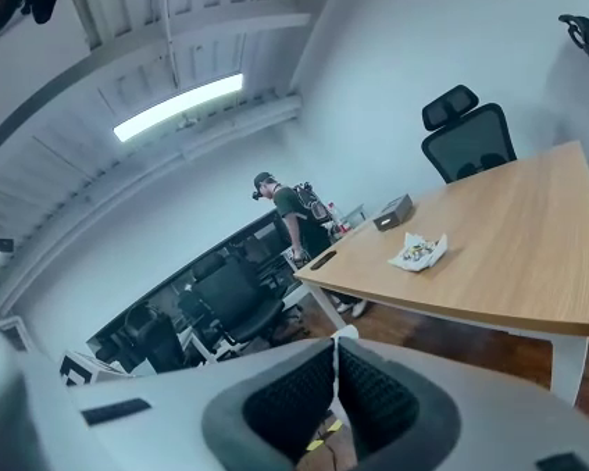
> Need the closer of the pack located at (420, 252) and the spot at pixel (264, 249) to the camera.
pack located at (420, 252)
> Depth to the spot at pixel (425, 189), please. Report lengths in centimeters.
180.0
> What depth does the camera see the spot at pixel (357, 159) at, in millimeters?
2437
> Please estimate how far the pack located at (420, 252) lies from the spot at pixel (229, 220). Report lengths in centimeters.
302.7
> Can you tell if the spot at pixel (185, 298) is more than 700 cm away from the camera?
No
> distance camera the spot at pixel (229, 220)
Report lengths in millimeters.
3159
